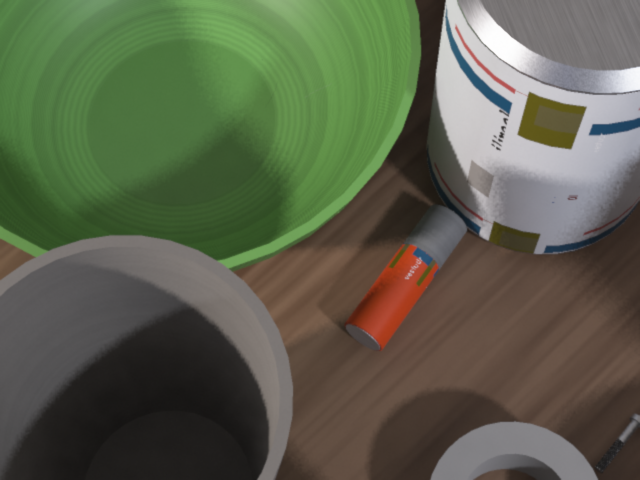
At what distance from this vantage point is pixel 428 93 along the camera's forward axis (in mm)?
428

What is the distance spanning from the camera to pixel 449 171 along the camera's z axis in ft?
1.262

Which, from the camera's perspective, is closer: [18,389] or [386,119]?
[18,389]

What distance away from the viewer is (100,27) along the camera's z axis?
1.414 ft

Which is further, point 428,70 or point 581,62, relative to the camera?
point 428,70

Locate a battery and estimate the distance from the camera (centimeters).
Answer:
[406, 277], 38.5 centimeters

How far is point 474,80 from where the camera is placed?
32.9 cm

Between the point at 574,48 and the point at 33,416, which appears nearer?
the point at 574,48

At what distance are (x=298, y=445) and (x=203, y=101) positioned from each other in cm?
12.4

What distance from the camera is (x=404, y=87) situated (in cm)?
37.0

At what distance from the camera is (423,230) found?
392 mm

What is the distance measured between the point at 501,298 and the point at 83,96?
0.519 ft

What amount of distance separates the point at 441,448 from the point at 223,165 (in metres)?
0.119

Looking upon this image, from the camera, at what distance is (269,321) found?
0.938 feet

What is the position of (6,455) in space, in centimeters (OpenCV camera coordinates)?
(-8.0, 5.5, 31.2)

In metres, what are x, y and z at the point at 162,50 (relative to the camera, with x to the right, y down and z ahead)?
(-0.055, -0.067, 0.432)

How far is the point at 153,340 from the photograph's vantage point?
0.337 metres

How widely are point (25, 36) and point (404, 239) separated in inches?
5.73
